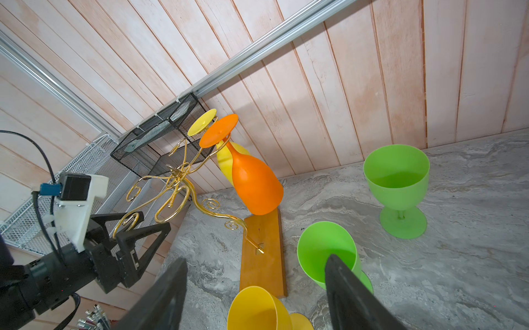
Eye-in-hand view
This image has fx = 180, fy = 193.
Exercise: find the lateral displacement from the fingertips to the yellow disc seen at (202, 121). Answer: 0.110 meters to the left
Robot, how far forward along the gripper's pointing direction is the yellow disc seen at (202, 121) from your fingertips? Answer: Around 0.318 meters
